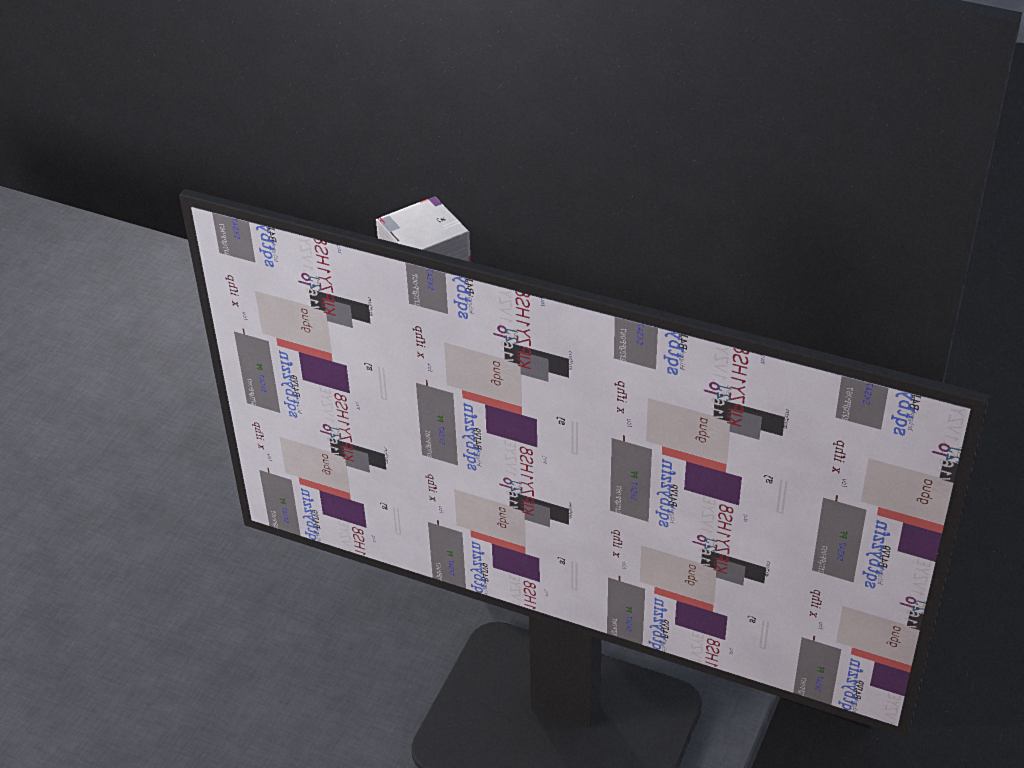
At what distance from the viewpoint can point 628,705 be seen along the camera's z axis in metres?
1.48

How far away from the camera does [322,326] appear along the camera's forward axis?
124.3 centimetres

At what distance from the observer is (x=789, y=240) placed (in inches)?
80.44

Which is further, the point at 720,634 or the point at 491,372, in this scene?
the point at 720,634

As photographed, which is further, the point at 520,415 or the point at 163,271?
the point at 163,271

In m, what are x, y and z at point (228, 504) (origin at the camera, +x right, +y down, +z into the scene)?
(-0.280, 0.119, 1.679)

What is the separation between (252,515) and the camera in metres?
1.44

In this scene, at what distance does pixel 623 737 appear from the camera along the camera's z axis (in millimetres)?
1459

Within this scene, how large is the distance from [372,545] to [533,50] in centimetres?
82.8

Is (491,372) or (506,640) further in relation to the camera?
(506,640)

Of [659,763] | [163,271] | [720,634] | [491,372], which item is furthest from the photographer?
[163,271]

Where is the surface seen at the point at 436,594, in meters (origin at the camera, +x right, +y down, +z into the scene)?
(-0.071, 0.197, 1.590)

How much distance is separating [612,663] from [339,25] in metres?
0.97

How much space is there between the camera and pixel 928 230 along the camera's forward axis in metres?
1.95

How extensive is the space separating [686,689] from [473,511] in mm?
307

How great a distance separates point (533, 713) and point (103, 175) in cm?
134.0

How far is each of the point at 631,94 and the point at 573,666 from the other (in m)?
0.83

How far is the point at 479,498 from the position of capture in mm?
1302

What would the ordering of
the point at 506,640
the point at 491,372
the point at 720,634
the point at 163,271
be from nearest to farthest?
the point at 491,372
the point at 720,634
the point at 506,640
the point at 163,271

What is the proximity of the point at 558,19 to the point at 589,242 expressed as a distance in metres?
0.32

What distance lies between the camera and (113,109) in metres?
2.40

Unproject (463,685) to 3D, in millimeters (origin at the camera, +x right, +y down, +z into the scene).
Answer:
(-43, 267, 1502)

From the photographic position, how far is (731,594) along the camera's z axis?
4.125 feet
